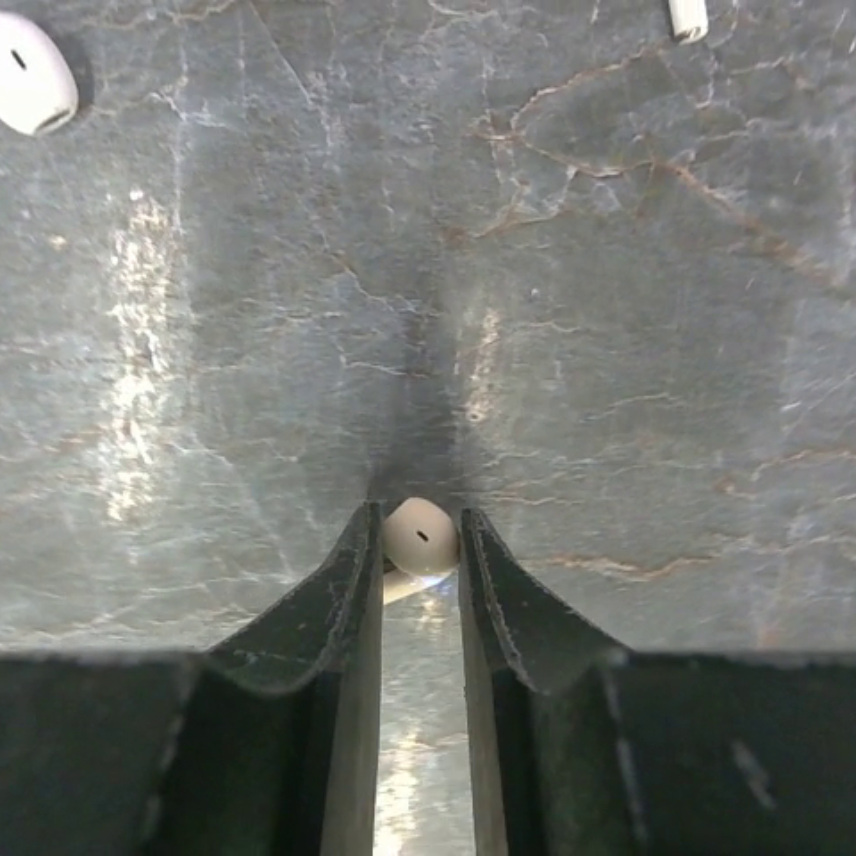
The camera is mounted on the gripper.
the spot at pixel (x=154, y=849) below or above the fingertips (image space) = below
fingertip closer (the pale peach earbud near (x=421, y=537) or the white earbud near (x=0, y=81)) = pale peach earbud
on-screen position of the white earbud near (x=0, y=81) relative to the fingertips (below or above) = above
